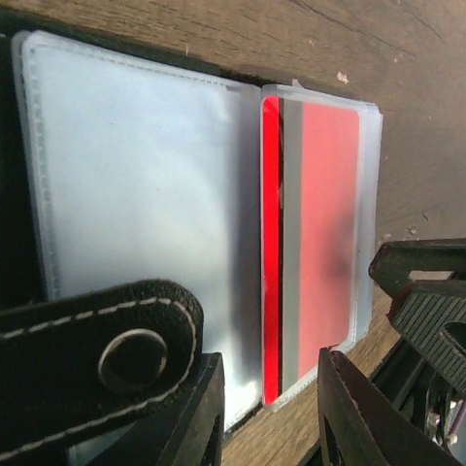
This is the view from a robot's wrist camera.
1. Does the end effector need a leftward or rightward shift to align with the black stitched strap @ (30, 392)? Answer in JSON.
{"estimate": "left"}
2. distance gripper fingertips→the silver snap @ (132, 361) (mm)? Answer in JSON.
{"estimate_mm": 48}
